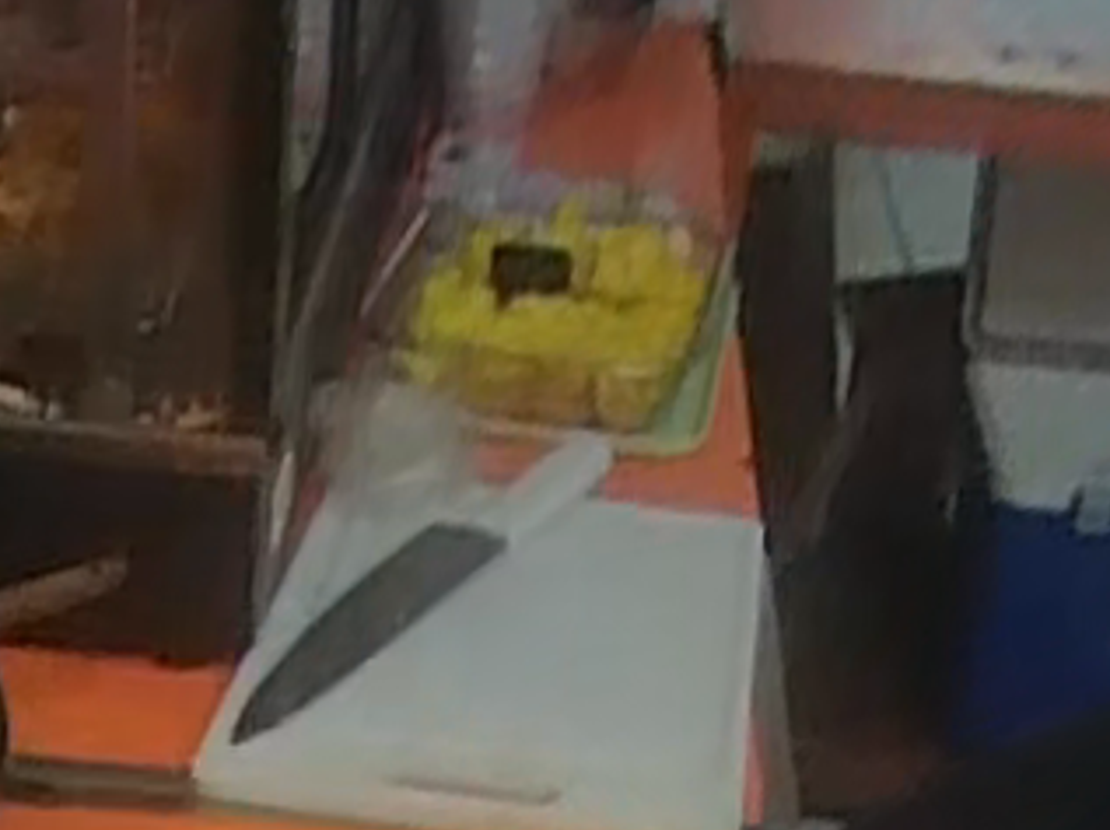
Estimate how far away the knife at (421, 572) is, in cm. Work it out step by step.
Opposite edges: (231, 728), (608, 442)
Physical size across the line of sight: about 24.8 cm
Size in the image = sqrt((608 - 231)^2 + (728 - 442)^2) = 473 px
Focal length: about 2310 px
Depth = focal length * physical size / size in the image = 2310 * 24.8 / 473 = 121.1 cm
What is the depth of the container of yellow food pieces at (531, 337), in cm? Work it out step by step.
Opposite edges: (379, 318), (727, 316)
Physical size across the line of sight: about 21.9 cm
Size in the image = sqrt((727 - 379)^2 + (318 - 316)^2) = 348 px
Depth = focal length * physical size / size in the image = 2310 * 21.9 / 348 = 145.4 cm
